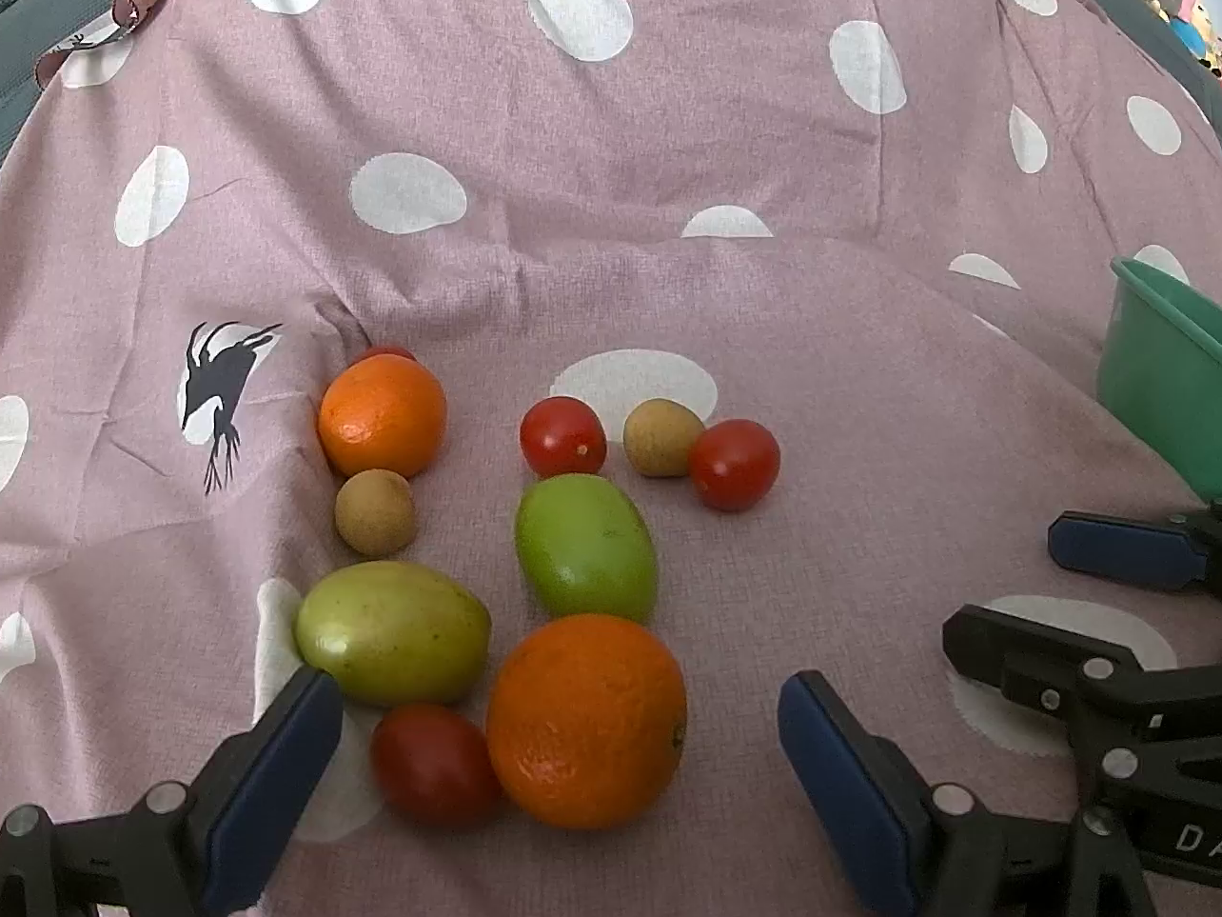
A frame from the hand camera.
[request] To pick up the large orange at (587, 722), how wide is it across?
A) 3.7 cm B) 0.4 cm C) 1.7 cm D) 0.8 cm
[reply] A) 3.7 cm
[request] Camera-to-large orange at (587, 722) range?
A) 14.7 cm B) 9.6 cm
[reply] B) 9.6 cm
